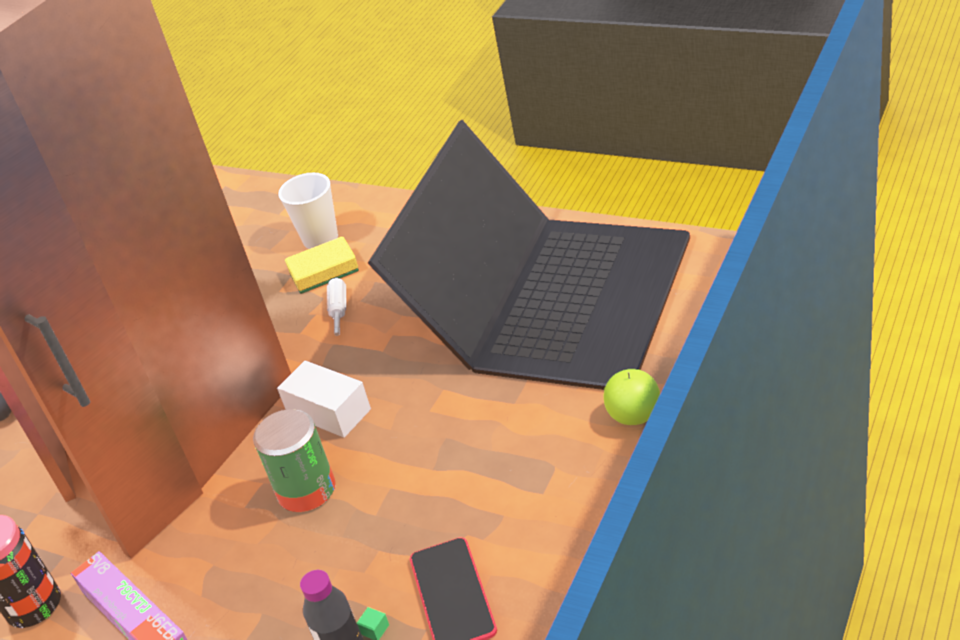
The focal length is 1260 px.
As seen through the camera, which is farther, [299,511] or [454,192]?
[454,192]

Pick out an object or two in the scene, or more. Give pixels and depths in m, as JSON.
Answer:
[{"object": "can", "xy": [294, 460], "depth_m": 1.464}, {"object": "screwdriver", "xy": [336, 302], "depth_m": 1.784}]

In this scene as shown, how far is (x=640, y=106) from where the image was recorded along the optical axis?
309.4 cm

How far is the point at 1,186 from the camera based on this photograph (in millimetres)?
1224

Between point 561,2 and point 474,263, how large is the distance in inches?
61.23

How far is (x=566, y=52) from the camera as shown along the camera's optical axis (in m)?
3.08

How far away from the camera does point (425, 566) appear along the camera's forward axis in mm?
1418

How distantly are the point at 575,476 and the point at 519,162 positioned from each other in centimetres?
189.5

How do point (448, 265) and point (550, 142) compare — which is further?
point (550, 142)

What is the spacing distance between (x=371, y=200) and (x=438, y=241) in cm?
35.8

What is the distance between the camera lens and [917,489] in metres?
2.27

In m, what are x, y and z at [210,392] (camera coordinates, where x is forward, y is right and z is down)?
(1.562, -0.335, 0.090)

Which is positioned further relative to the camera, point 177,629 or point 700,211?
point 700,211

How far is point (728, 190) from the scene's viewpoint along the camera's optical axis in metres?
3.04

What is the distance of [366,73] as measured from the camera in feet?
12.46

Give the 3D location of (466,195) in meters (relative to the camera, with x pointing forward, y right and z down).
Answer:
(1.751, -0.019, -0.173)

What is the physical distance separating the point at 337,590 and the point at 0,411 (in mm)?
696

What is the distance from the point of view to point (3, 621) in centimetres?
147.8
